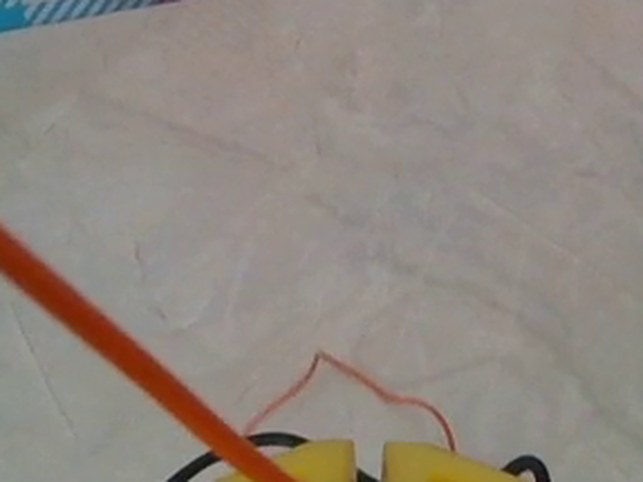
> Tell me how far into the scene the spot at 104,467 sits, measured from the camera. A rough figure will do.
30 cm
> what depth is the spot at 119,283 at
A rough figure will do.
37 cm
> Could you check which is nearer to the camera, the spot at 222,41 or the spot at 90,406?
The spot at 90,406
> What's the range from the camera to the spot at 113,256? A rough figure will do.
38 cm
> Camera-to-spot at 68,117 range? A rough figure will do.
46 cm
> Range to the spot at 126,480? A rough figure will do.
30 cm
